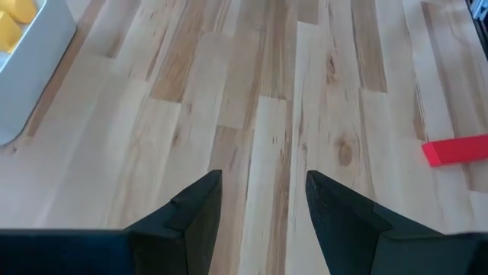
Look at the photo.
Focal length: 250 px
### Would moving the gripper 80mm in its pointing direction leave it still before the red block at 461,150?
yes

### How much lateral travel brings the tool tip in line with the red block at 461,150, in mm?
right by 255mm

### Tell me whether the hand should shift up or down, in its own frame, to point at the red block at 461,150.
down

